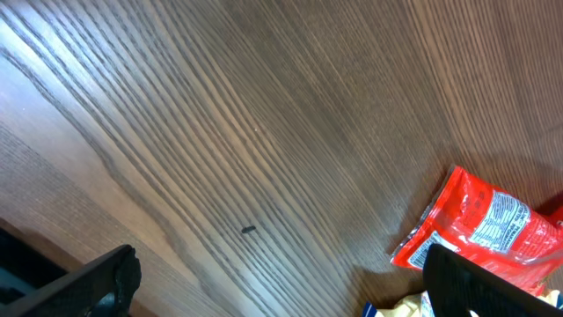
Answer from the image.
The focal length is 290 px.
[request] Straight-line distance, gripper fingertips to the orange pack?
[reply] 21.8 centimetres
